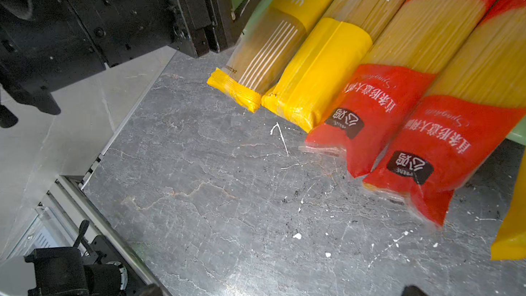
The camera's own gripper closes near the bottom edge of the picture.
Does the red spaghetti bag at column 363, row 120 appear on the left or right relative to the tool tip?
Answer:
Right, judging by the image.
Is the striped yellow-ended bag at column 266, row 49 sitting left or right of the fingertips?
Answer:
It's left for the striped yellow-ended bag at column 266, row 49.
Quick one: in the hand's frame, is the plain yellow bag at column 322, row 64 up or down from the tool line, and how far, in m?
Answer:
Shift 0.053 meters up.
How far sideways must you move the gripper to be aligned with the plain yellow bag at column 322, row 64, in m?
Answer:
Should be 0.040 meters right.
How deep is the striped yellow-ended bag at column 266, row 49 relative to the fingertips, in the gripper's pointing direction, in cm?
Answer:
Approximately 26.9 centimeters.
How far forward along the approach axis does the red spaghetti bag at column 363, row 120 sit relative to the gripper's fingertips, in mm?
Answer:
157 millimeters more.
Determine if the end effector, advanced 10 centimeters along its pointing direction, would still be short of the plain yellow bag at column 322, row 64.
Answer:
Yes.
